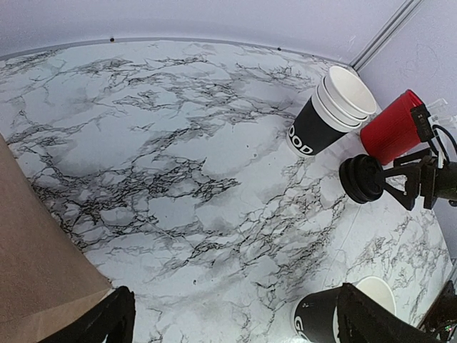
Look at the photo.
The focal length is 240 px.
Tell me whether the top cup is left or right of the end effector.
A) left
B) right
B)
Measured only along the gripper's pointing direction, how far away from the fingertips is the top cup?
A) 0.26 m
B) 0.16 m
A)
